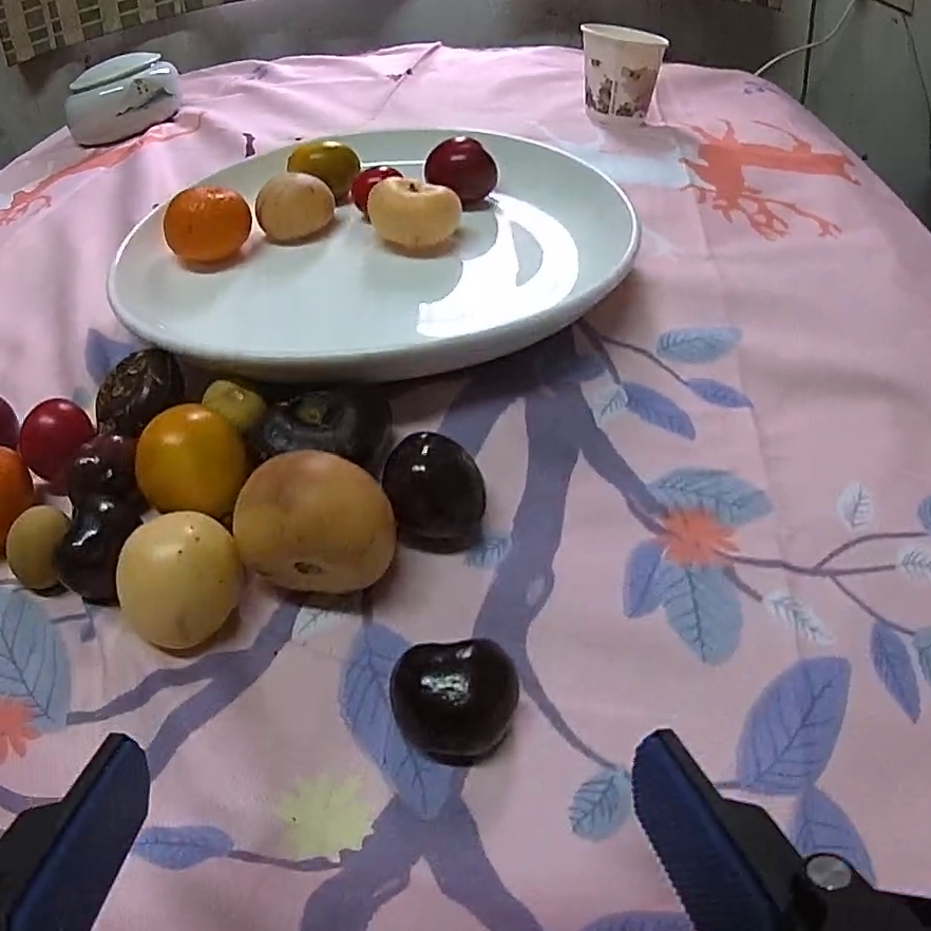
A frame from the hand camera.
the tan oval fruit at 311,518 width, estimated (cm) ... 4.4
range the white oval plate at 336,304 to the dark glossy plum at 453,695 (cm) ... 19.7
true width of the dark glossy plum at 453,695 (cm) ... 3.1
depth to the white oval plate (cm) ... 27.6
